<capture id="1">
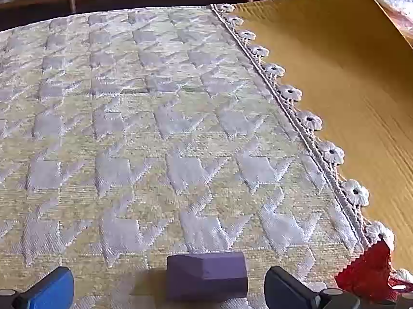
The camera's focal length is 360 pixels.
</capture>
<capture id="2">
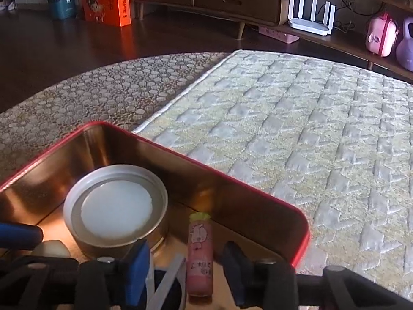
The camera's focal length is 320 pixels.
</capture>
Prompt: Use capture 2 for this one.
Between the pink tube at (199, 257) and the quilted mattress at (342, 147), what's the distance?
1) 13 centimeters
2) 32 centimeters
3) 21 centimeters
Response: 3)

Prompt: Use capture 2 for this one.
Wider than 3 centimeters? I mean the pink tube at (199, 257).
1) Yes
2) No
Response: 2)

